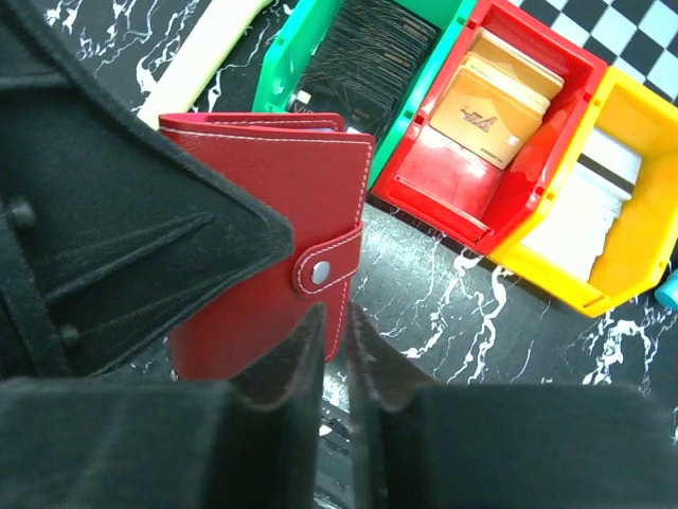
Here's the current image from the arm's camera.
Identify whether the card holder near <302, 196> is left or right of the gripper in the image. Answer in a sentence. The card holder near <302, 196> lies to the gripper's left.
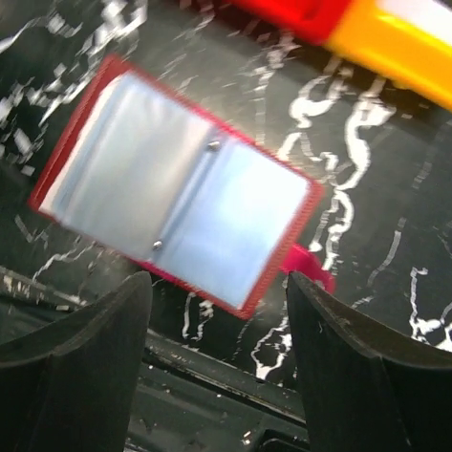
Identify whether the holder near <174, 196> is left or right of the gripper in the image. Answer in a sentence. The holder near <174, 196> lies to the gripper's left.
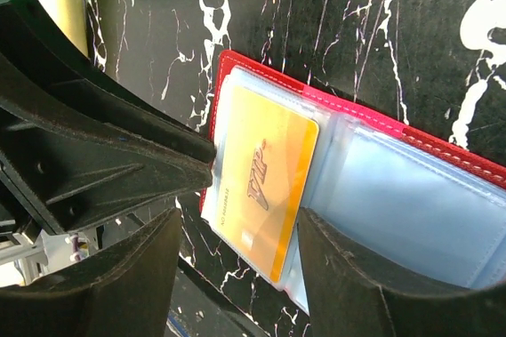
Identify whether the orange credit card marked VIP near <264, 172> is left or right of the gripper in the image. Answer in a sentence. The orange credit card marked VIP near <264, 172> lies to the gripper's right.
